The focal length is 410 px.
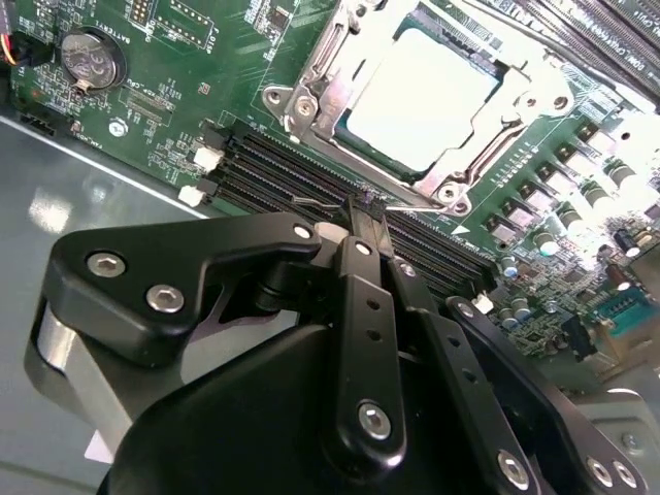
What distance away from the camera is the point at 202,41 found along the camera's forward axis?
0.15 meters

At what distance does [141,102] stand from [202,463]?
0.509 ft

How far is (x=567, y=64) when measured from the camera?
0.471 feet

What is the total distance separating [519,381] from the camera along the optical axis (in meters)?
0.10

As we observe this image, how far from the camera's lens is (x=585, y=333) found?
0.697 ft

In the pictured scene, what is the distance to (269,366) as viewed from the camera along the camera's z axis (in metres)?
0.07

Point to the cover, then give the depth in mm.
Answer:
(344, 73), 147 mm

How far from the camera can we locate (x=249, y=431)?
6.0cm

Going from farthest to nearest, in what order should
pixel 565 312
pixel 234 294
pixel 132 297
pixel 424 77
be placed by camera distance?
pixel 565 312 > pixel 424 77 > pixel 234 294 > pixel 132 297

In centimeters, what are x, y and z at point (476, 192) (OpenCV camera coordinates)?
(6.5, -2.3, 18.0)

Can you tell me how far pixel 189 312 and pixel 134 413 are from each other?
18 mm

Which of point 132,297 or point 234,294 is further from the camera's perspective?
point 234,294

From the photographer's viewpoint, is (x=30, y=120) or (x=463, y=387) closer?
(x=463, y=387)

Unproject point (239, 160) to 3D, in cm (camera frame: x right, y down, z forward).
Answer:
(-3.8, -3.6, 17.4)

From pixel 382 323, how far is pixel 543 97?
0.12 metres

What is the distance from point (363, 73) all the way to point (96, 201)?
118 mm

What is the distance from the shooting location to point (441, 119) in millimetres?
154

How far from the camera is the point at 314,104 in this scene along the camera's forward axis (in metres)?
0.15
